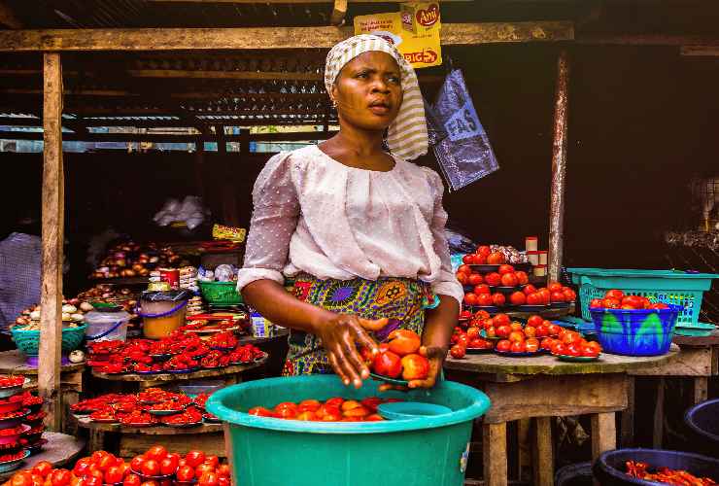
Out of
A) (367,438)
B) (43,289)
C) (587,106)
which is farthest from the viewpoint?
(587,106)

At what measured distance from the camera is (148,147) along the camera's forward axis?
10.1 m

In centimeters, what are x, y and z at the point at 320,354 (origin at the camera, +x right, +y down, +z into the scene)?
(-12, 34, 193)

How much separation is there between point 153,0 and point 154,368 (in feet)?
8.69

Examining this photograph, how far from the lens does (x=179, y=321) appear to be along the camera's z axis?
237 inches

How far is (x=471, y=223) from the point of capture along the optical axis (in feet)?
24.7

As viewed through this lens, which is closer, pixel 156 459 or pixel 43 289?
pixel 156 459

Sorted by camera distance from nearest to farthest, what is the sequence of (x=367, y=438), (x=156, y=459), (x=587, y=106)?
1. (x=367, y=438)
2. (x=156, y=459)
3. (x=587, y=106)

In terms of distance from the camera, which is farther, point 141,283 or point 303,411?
point 141,283

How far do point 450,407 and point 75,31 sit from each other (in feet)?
13.3

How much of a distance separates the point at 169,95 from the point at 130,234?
321 centimetres

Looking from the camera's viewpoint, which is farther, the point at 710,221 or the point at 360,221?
the point at 710,221

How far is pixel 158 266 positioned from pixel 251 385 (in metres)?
5.88

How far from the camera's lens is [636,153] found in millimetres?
6340

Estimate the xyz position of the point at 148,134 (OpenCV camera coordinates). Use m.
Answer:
(-3.13, -1.61, 9.50)

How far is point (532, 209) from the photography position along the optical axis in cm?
716

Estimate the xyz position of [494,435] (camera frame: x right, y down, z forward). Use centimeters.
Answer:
(69, 100, 330)

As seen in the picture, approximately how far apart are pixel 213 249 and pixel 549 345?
453 cm

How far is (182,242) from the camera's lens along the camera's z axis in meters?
8.15

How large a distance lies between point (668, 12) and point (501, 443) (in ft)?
12.8

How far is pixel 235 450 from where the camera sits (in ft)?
4.95

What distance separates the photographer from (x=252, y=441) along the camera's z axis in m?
1.44

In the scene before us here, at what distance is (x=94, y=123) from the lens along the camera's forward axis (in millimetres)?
8742
